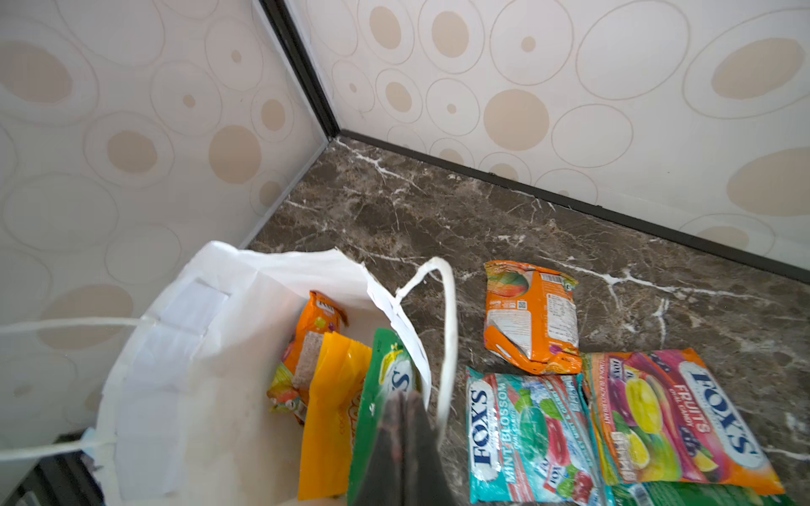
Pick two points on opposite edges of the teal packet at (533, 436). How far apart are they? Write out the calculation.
Actual size ≈ 13.1 cm
Opposite edges: (467, 435), (588, 438)
Size in the image = √((588 − 467)² + (438 − 435)²) = 121 px
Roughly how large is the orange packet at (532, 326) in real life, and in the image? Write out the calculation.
Actual size ≈ 14.4 cm
Opposite edges: (532, 265), (532, 373)
Size in the image = 373 − 265 = 108 px
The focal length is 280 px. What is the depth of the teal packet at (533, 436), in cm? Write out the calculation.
Depth = focal length × actual size ÷ size in the image = 280 × 13.1 ÷ 121 = 30.3 cm
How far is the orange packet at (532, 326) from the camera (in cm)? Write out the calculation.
Depth = focal length × actual size ÷ size in the image = 280 × 14.4 ÷ 108 = 37.3 cm
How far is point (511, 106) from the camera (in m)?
0.447
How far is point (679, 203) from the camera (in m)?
0.427
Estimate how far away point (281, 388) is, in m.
0.311
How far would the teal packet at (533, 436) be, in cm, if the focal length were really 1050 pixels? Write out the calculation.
Depth = focal length × actual size ÷ size in the image = 1050 × 13.1 ÷ 121 = 113.7 cm
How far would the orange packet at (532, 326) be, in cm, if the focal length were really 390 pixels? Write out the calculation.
Depth = focal length × actual size ÷ size in the image = 390 × 14.4 ÷ 108 = 52.0 cm
